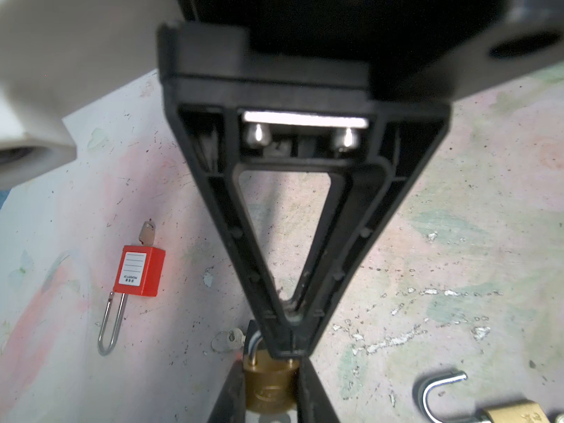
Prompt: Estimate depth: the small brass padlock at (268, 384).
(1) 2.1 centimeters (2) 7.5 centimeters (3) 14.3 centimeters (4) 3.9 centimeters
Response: (2) 7.5 centimeters

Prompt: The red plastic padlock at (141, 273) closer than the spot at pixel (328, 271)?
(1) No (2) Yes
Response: (1) No

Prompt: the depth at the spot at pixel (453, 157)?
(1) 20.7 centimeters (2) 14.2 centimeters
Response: (1) 20.7 centimeters

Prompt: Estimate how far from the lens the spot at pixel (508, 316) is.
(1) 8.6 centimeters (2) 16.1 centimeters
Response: (2) 16.1 centimeters

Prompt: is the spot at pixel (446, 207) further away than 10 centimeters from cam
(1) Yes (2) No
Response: (1) Yes

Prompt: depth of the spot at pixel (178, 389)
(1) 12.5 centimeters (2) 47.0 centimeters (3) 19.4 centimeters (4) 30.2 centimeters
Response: (3) 19.4 centimeters

